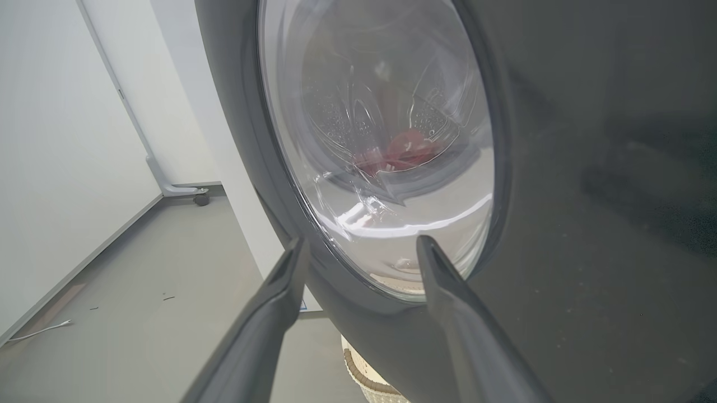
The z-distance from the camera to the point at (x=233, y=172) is 41.5 cm.
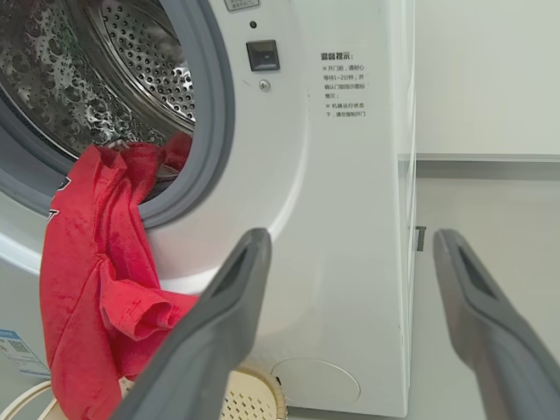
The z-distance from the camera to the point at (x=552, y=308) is 56.5 cm.
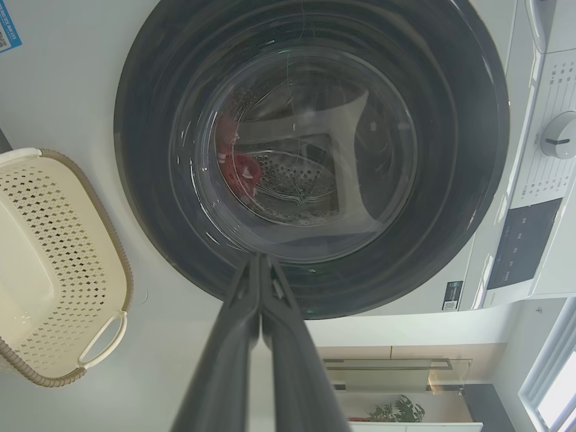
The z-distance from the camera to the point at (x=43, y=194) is 35.0 cm.
